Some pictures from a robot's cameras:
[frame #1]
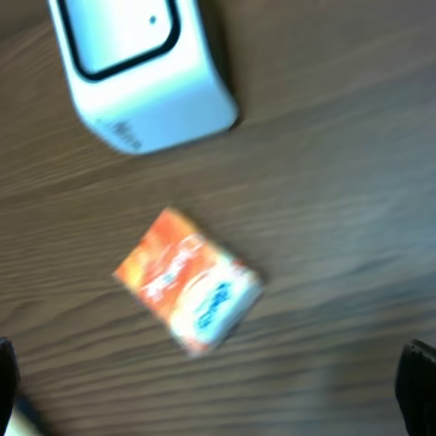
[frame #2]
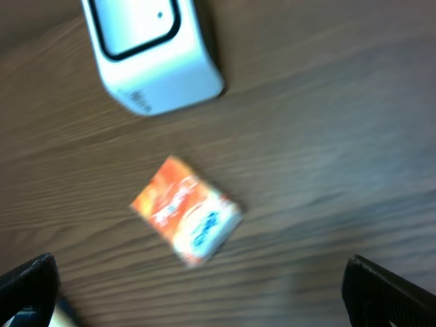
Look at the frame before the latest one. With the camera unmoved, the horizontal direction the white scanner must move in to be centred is right.
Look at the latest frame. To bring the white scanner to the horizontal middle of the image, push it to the right.
